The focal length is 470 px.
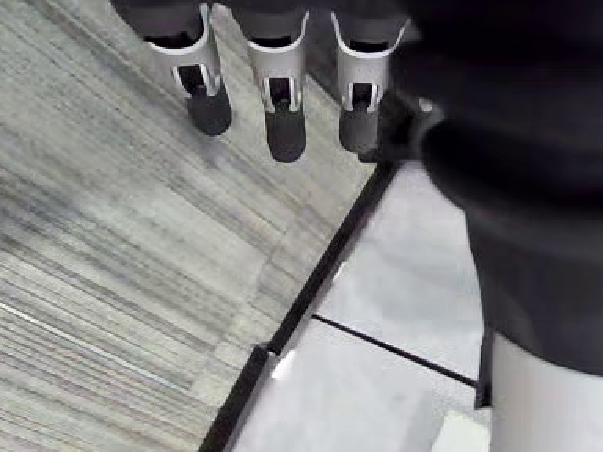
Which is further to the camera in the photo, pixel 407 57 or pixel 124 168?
pixel 124 168

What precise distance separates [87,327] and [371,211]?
0.385 metres

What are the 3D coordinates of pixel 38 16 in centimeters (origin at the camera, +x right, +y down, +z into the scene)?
(-26.9, -21.6, 51.0)

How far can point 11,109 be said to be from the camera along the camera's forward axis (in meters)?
0.511

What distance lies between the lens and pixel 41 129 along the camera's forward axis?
52.6cm

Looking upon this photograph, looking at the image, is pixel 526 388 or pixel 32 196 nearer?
pixel 526 388

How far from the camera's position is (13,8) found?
0.500m

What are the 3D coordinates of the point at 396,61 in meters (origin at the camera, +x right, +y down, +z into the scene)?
(0.014, -0.024, 0.067)

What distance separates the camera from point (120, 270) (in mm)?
585

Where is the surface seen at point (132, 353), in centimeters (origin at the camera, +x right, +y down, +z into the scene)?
(-20.2, 15.5, 60.3)

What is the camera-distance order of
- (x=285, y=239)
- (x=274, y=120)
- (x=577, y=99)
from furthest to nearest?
(x=285, y=239) > (x=274, y=120) > (x=577, y=99)

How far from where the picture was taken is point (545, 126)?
0.160ft

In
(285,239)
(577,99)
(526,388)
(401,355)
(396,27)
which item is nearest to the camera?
(577,99)

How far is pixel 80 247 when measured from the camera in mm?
561

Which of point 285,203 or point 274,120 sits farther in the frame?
point 285,203

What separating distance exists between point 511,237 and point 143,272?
58.2cm

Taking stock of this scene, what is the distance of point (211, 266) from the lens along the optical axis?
2.094 ft

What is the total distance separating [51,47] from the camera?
52.0cm

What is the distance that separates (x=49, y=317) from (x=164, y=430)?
0.205 m

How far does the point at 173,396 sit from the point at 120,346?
9.9 cm

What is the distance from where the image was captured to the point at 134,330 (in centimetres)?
60.1

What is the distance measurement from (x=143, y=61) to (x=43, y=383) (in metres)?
0.378

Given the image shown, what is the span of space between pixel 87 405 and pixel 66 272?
0.160 m
